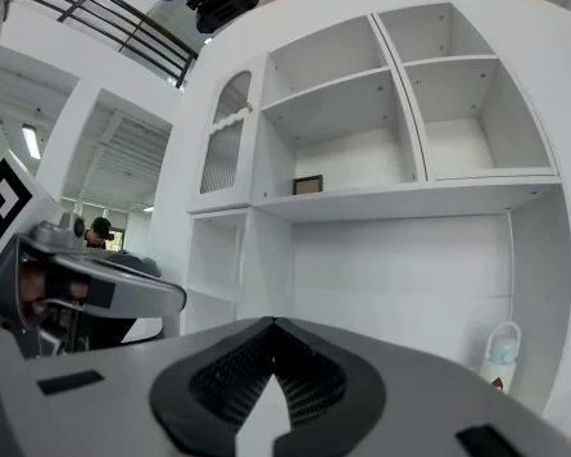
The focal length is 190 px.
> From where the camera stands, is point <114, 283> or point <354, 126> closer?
point <114, 283>
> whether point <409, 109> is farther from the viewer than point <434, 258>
no
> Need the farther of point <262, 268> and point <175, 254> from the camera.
point <175, 254>
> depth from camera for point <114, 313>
about 9.5 centimeters
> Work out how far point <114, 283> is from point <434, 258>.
about 65.7 centimeters
